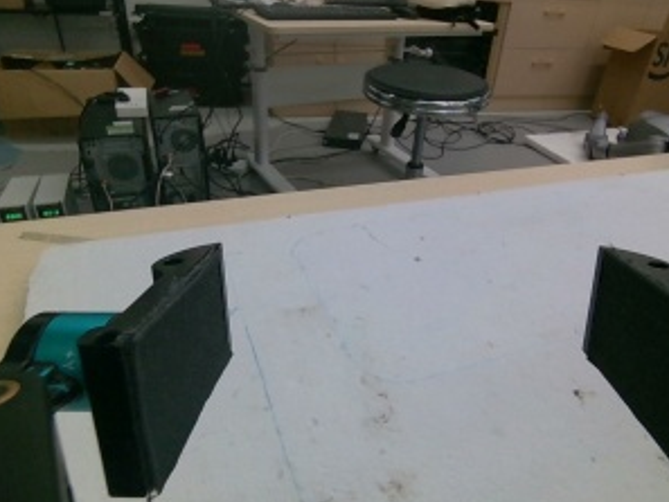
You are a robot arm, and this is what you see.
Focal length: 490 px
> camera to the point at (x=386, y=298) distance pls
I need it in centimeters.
around 34 centimeters
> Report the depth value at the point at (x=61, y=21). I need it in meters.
around 2.68 meters
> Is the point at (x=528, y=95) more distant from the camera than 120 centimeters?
yep
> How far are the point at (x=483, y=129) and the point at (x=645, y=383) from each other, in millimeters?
around 2757 millimeters
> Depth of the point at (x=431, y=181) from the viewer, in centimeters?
around 53 centimeters
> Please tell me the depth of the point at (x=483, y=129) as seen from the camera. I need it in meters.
around 2.64 meters
